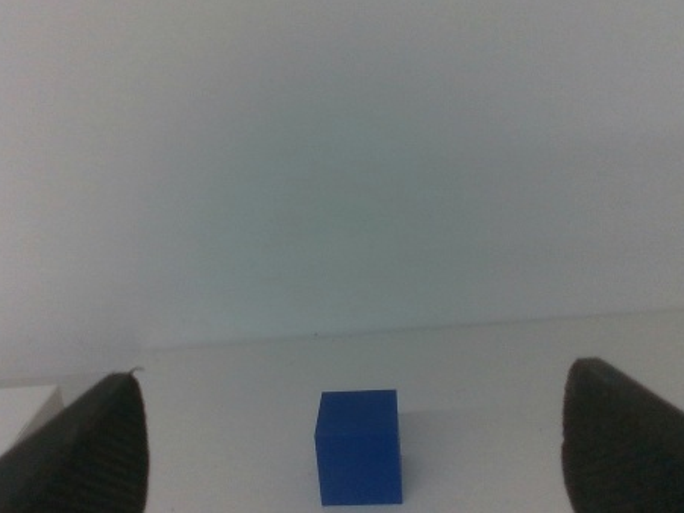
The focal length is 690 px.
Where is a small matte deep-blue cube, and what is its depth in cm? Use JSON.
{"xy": [357, 445], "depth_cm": 41.3}
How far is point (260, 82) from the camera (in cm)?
58.7
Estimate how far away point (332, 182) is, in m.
0.615
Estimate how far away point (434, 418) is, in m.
0.519
